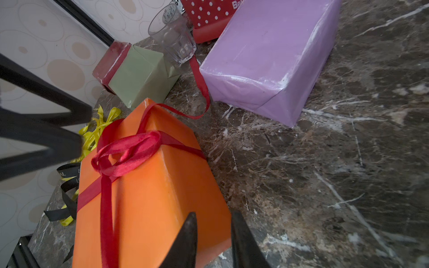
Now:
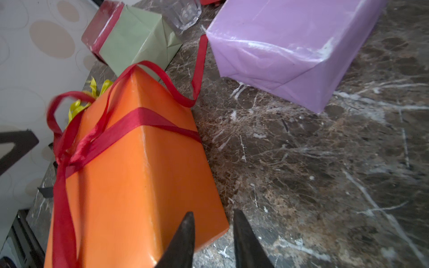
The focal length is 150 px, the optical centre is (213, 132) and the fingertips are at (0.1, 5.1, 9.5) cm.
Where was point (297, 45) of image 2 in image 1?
[264, 78]
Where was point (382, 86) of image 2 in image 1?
[338, 104]
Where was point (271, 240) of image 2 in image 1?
[261, 238]
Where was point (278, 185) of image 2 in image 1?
[264, 189]
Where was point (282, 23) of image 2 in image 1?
[254, 62]
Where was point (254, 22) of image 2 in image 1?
[234, 62]
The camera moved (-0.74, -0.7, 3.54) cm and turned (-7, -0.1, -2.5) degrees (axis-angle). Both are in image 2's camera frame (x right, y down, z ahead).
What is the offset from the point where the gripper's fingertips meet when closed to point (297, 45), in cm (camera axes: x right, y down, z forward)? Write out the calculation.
In image 1: (264, 78)
Lens distortion: small
Corrected for the turn = (264, 78) rotated by (7, 0.1, 2.5) degrees = (270, 59)
Disparity in x = 270 - 297 = -27 px
Pixels from centre = 270 - 213 = 57 px
Depth = (focal length × move right - pixels from centre × move ahead) / disparity = (150 × (-0.74) - 57 × 3.54) / (-27) = (-111 - 201.78) / (-27) = -312.78 / (-27) = 11.6 cm
Right of the camera ≈ 6.5 cm
Down from the camera ≈ -6.3 cm
Offset = (right, down, depth) - fingertips = (6.5, -6.3, 11.6) - (0.1, 5.1, 9.5) = (6.4, -11.4, 2.1) cm
Between the fingers? no
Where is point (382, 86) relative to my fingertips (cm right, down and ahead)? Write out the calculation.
In image 1: (338, 104)
Lens distortion: small
Corrected for the turn = (338, 104) rotated by (7, 0.1, 2.5) degrees = (344, 90)
Disparity in x = 344 - 382 = -38 px
Pixels from centre = 344 - 213 = 131 px
Depth = (focal length × move right - pixels from centre × move ahead) / disparity = (150 × (-0.74) - 131 × 3.54) / (-38) = (-111 - 463.74) / (-38) = -574.74 / (-38) = 15.1 cm
Right of the camera ≈ 17.1 cm
Down from the camera ≈ -4.3 cm
Offset = (right, down, depth) - fingertips = (17.1, -4.3, 15.1) - (0.1, 5.1, 9.5) = (17.0, -9.4, 5.6) cm
Between the fingers? no
